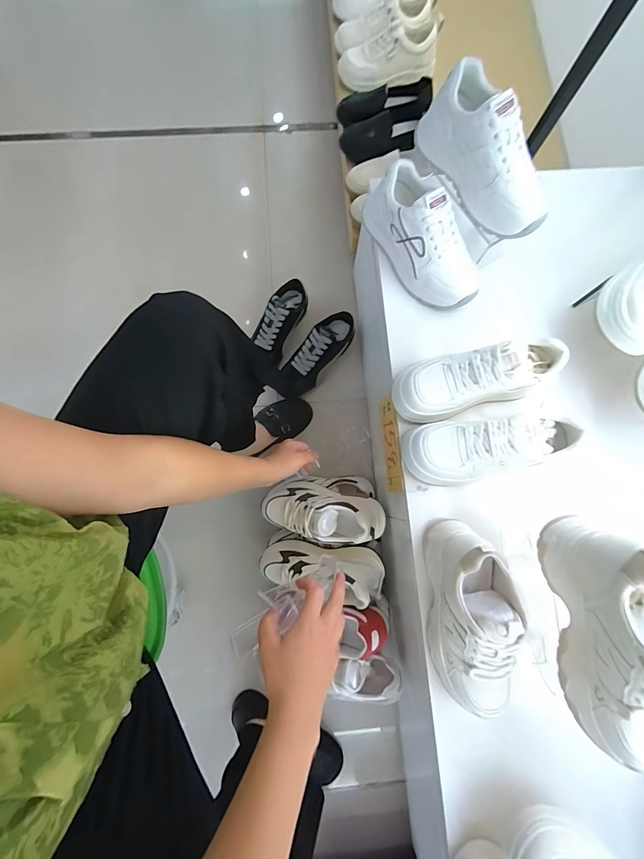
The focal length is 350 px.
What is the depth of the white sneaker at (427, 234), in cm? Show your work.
Edges: (388, 169), (471, 299)
True span parallel to the image plane: about 24.2 cm
Apparent span = sqrt((471 - 388)^2 + (299 - 169)^2) = 154 px
Depth = focal length * true span / apparent span = 350 * 24.2 / 154 = 55.0 cm
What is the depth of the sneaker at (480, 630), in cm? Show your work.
Edges: (467, 525), (476, 716)
True span parallel to the image plane: about 24.2 cm
Apparent span = sqrt((476 - 467)^2 + (716 - 525)^2) = 191 px
Depth = focal length * true span / apparent span = 350 * 24.2 / 191 = 44.3 cm
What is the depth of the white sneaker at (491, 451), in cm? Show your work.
Edges: (401, 459), (578, 443)
True span parallel to the image plane: about 24.9 cm
Apparent span = sqrt((578 - 401)^2 + (459 - 443)^2) = 178 px
Depth = focal length * true span / apparent span = 350 * 24.9 / 178 = 49.0 cm
